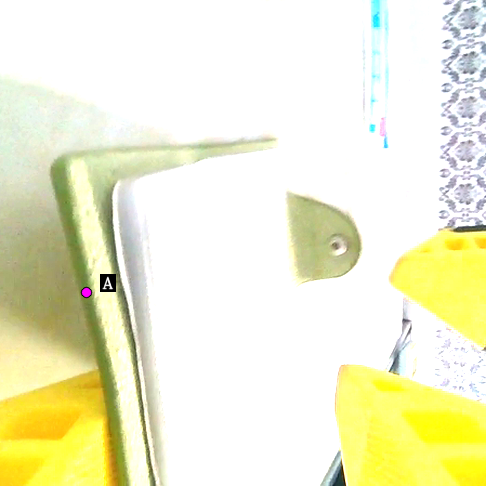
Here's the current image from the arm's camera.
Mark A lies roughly 46mm from the fingertips.
